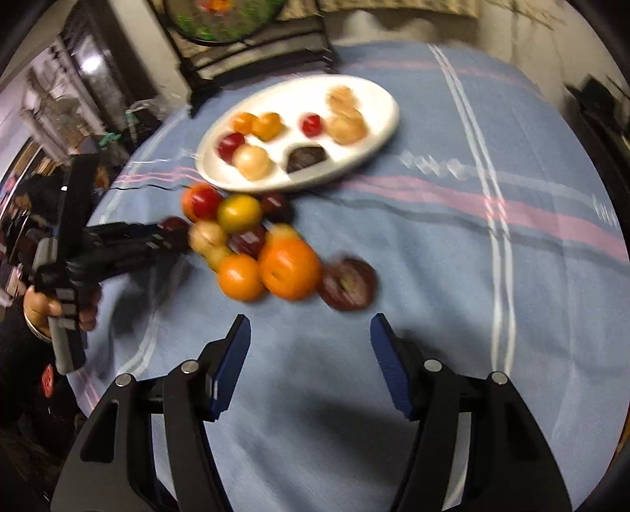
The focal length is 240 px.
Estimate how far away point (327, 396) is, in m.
0.144
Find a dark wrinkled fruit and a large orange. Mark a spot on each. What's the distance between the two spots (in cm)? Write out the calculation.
Dark wrinkled fruit: pixel (349, 285), depth ≈ 16.4 cm
Large orange: pixel (289, 265), depth ≈ 16.2 cm
Offset in the image plane ≈ 4.2 cm
Depth offset = 16.4 - 16.2 = 0.2 cm
Straight-line distance = √(offset in the image plane² + depth offset²) = √(4.2² + 0.2²) = 4.2 cm
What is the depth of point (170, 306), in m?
0.216
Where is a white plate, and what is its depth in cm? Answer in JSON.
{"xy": [291, 98], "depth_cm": 32.5}
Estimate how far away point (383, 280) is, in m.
0.172
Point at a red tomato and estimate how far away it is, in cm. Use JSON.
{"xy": [311, 121], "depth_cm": 25.0}
